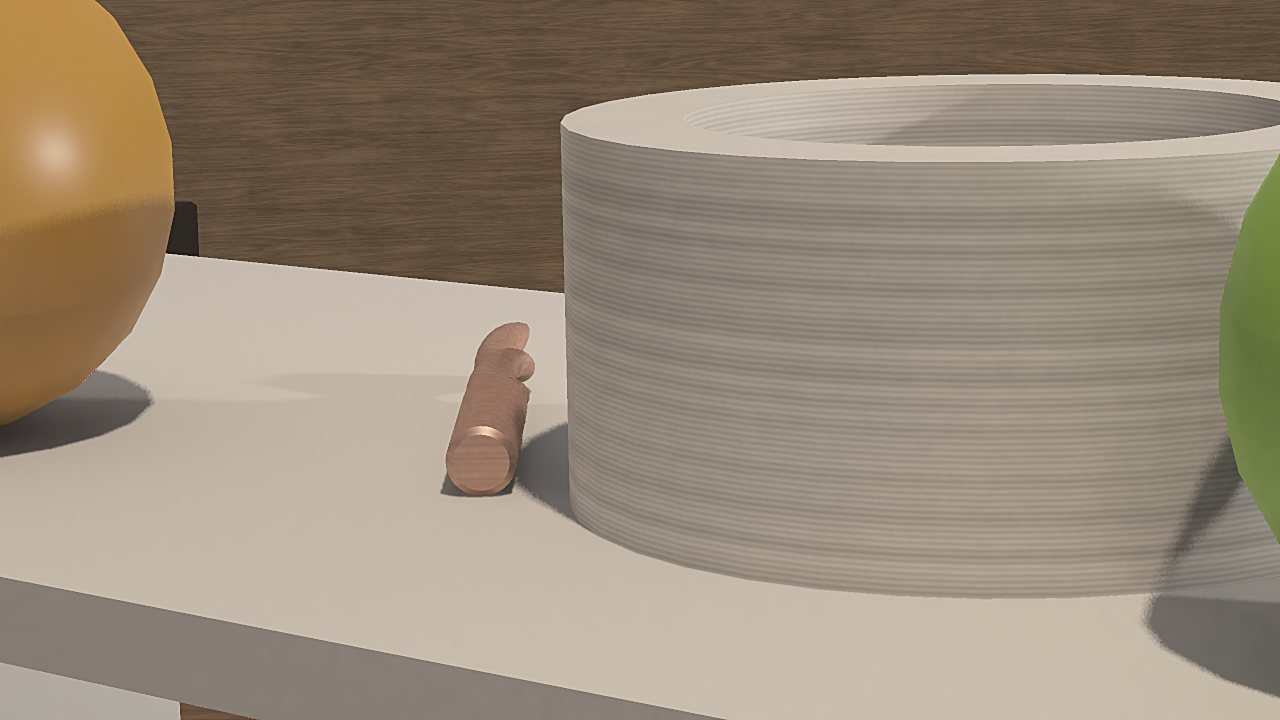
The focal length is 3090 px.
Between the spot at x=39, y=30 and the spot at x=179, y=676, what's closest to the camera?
The spot at x=179, y=676.
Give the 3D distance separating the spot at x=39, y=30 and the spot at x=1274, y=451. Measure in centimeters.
19.1 cm.
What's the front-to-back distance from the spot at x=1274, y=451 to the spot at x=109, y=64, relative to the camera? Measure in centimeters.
12.7 cm.
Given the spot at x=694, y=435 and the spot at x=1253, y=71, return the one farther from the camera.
The spot at x=1253, y=71.
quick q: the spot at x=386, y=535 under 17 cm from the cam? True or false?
False.
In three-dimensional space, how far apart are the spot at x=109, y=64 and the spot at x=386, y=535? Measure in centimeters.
8.9 cm.
